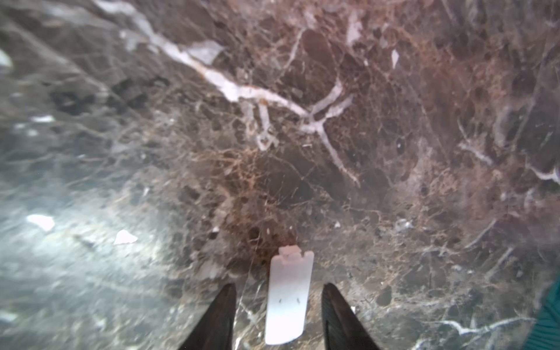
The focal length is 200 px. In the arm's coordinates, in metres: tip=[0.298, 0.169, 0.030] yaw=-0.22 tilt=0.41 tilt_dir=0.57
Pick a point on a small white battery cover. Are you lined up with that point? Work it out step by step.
Small white battery cover: at (289, 295)
Where the gripper would land: (265, 269)
Error right in the picture ~ 0.013 m
Error up in the picture ~ -0.017 m
Picture right, in the arm's axes = (cos(yaw), sin(yaw)) = (cos(-0.22), sin(-0.22)) = (0.976, -0.218)
Picture up, in the arm's axes = (-sin(yaw), cos(yaw)) = (0.218, 0.976)
Move = error right * picture right + error up * picture up = 0.013 * (0.976, -0.218) + (-0.017) * (0.218, 0.976) = (0.009, -0.019) m
New position = tip + move = (0.298, 0.169) + (0.009, -0.019) = (0.307, 0.150) m
Distance to move = sqrt(0.009**2 + (-0.019)**2) = 0.021 m
Lined up (within 0.02 m)? 0.021 >= 0.02, so no
